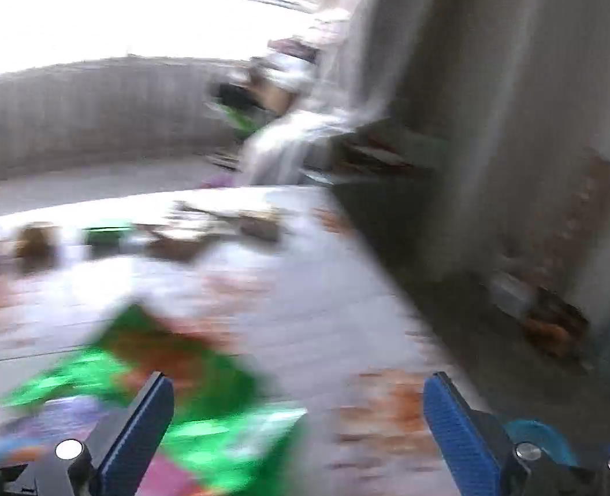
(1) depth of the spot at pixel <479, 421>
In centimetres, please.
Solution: 8.1 cm
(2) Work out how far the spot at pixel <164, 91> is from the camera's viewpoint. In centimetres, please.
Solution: 186.4 cm
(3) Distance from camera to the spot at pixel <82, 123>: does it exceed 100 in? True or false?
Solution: False
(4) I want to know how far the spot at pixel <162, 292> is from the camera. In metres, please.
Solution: 0.375 m
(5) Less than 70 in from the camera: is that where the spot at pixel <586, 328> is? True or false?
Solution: True
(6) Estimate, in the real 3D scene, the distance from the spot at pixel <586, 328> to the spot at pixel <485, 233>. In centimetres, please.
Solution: 63.9 cm
